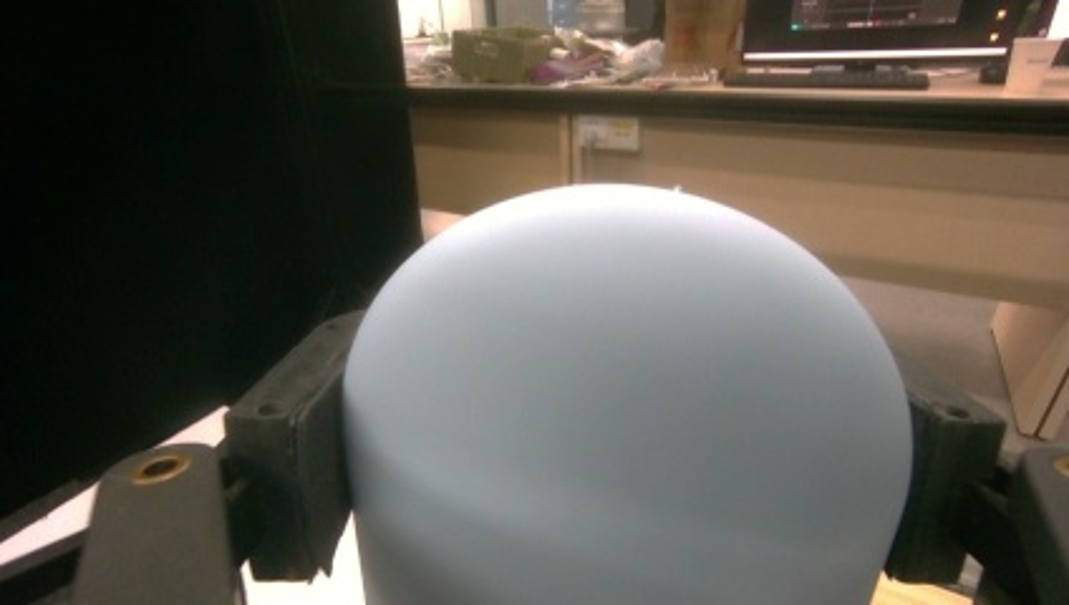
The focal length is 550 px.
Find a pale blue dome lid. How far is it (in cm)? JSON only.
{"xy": [629, 407], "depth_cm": 6.3}
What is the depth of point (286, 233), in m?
1.291
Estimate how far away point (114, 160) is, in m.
1.018
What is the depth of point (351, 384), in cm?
7.7
